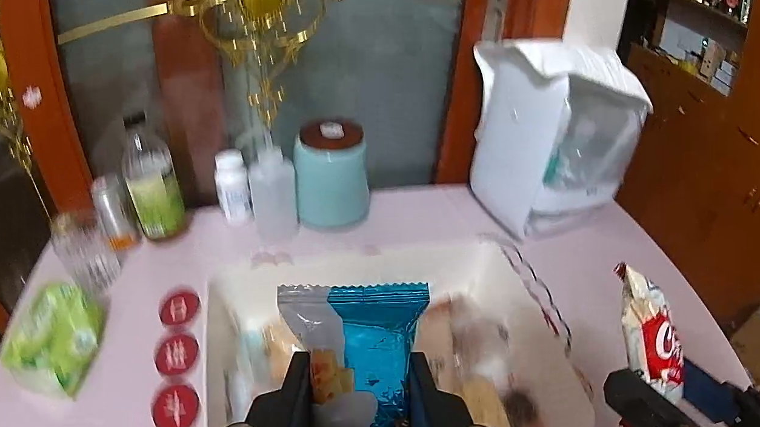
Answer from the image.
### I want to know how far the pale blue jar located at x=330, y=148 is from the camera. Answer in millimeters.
456 millimeters, roughly.

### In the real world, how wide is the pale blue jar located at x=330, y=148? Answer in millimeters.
Probably around 93 millimeters.

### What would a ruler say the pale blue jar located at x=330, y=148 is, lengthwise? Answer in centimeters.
Probably 15.2 centimeters.

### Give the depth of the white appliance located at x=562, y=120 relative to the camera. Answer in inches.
Somewhere near 15.4 inches.

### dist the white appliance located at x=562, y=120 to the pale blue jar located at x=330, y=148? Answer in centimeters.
About 30.2 centimeters.

